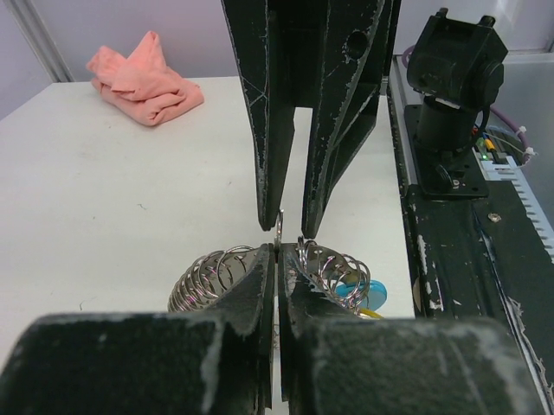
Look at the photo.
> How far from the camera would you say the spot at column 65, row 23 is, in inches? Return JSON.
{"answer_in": 27.3}
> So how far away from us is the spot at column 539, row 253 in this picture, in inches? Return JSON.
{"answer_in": 12.1}
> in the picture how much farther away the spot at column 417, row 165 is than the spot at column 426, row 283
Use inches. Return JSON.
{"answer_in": 4.0}
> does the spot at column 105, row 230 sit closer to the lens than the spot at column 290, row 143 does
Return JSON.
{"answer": false}
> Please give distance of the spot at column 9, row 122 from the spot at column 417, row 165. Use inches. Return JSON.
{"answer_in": 27.9}
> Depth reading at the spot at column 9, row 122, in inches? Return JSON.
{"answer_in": 24.3}
